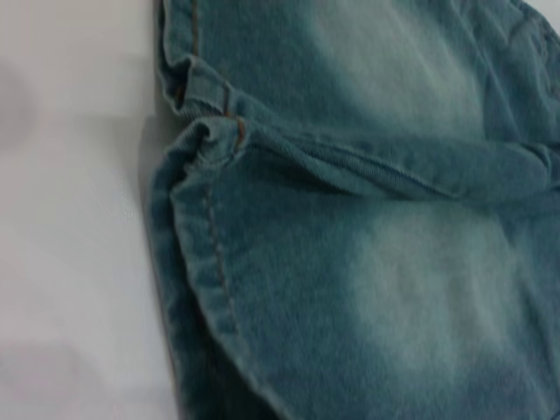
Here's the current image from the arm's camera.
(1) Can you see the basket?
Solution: no
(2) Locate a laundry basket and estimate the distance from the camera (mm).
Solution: I don't see any laundry basket in this image.
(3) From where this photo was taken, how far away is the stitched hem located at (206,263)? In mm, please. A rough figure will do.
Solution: about 182 mm
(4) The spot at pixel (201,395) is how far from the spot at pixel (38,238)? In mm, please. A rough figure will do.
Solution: about 71 mm
